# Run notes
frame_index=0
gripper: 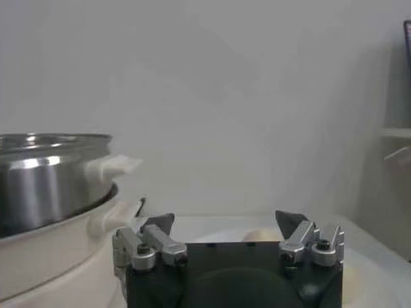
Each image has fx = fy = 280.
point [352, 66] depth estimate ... 655 millimeters
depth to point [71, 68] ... 625 millimeters
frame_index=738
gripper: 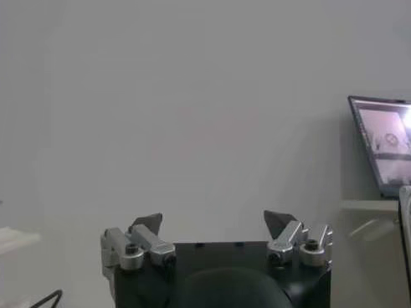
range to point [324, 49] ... 713 millimeters
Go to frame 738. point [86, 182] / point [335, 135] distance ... 587 millimeters
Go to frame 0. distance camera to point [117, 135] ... 657 millimeters
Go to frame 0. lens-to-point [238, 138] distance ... 668 millimeters
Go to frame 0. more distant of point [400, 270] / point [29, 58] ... point [29, 58]
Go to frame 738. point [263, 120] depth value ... 647 millimeters
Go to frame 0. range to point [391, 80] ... 661 millimeters
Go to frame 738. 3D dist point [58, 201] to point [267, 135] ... 465 millimeters
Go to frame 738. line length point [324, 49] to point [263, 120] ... 268 millimeters
